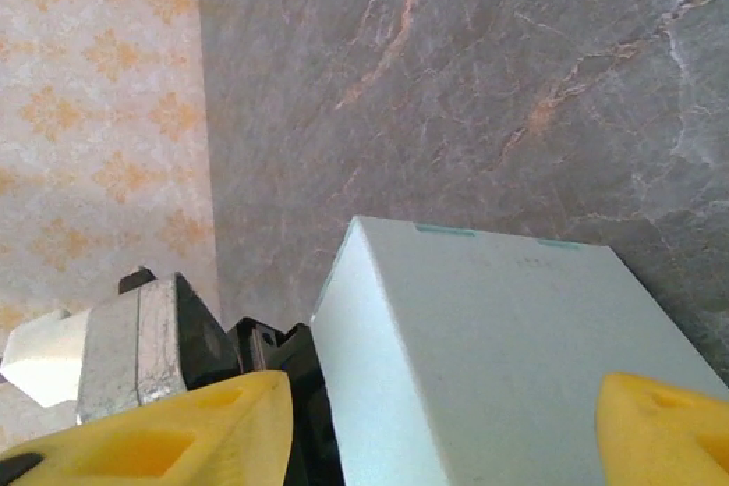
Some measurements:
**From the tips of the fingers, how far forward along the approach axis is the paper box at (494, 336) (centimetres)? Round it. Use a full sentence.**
The approach depth from the fingertips to the paper box at (494, 336) is about 3 centimetres.

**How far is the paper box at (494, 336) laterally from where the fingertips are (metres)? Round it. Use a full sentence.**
The lateral shift required before the jaws line up with the paper box at (494, 336) is 0.01 metres right.

